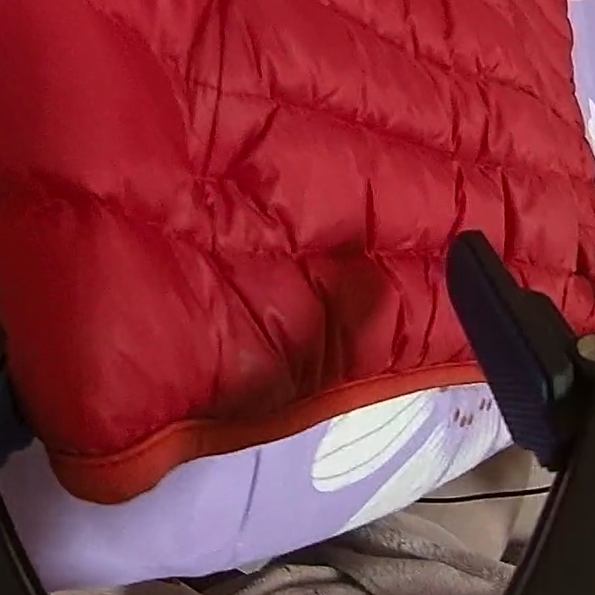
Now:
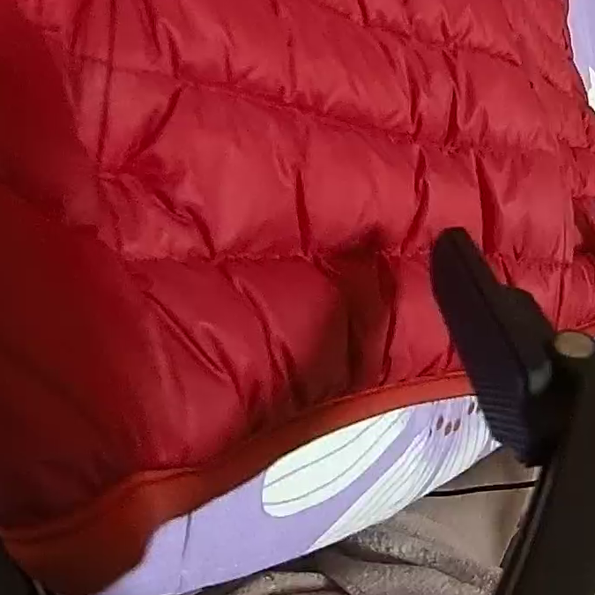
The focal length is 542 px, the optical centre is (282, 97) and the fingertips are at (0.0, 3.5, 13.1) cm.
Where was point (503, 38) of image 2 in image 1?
[524, 72]
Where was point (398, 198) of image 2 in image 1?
[443, 208]
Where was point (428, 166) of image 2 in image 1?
[466, 180]
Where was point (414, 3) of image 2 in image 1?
[455, 39]
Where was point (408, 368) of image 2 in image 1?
[441, 353]
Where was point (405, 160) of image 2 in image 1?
[448, 175]
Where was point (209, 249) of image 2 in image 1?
[291, 244]
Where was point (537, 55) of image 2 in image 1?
[548, 88]
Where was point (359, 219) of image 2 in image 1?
[413, 224]
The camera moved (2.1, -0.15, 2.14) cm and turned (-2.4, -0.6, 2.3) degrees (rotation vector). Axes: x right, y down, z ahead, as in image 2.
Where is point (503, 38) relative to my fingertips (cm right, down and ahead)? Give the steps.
In image 1: (524, 72)
Lens distortion: too large to triangulate
Depth by eye ≈ 18.7 cm
Right of the camera ≈ 8.1 cm
Down from the camera ≈ -2.2 cm
Offset = (right, down, depth) - fingertips = (8.1, -2.2, 18.7) - (0.0, 3.5, 13.1) = (8.1, -5.7, 5.6) cm
Would closing now pinch that exact spot? no
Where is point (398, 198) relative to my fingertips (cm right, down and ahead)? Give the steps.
In image 1: (443, 208)
Lens distortion: too large to triangulate
Depth by eye ≈ 13.4 cm
Right of the camera = (x - centre x) × depth / focal length = (398 - 282) × 13.4 / 542 = 2.9 cm
Down from the camera = (y - centre y) × depth / focal length = (198 - 97) × 13.4 / 542 = 2.5 cm
Offset = (right, down, depth) - fingertips = (2.9, 2.5, 13.4) - (0.0, 3.5, 13.1) = (2.9, -1.0, 0.3) cm
Would closing now pinch that exact spot? maybe
